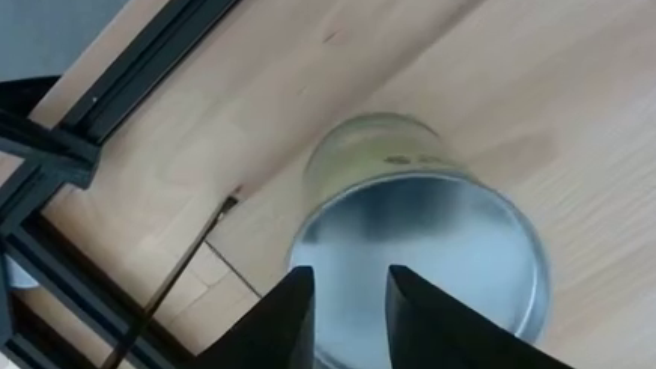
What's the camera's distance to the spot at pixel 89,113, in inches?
9.4 inches
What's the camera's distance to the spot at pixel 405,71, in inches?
8.1 inches
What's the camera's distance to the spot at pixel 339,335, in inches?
4.7 inches
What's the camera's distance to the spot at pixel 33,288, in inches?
10.8 inches
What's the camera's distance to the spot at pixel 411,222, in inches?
4.9 inches
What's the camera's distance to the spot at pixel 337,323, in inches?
4.7 inches
